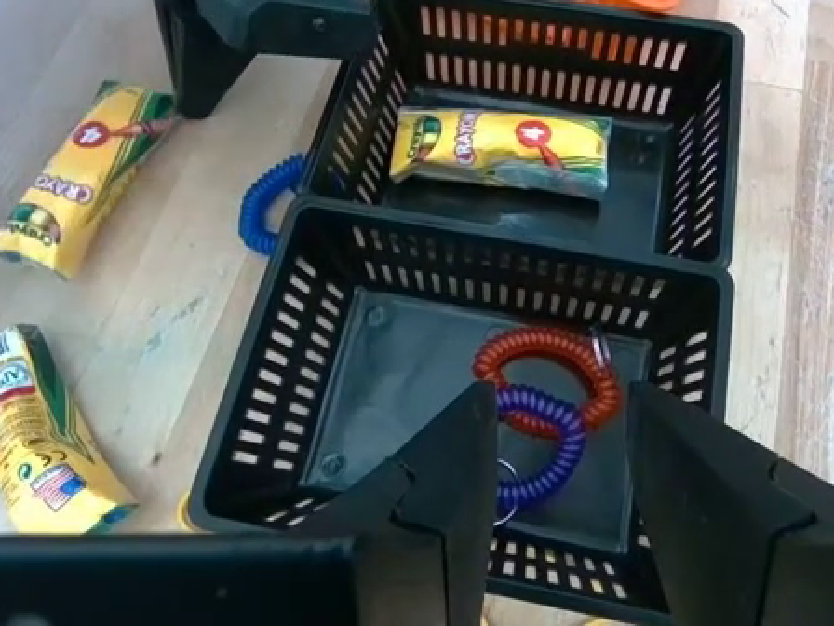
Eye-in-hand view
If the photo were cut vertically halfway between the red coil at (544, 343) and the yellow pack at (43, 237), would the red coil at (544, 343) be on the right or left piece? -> Right
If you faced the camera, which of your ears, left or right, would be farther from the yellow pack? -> Left
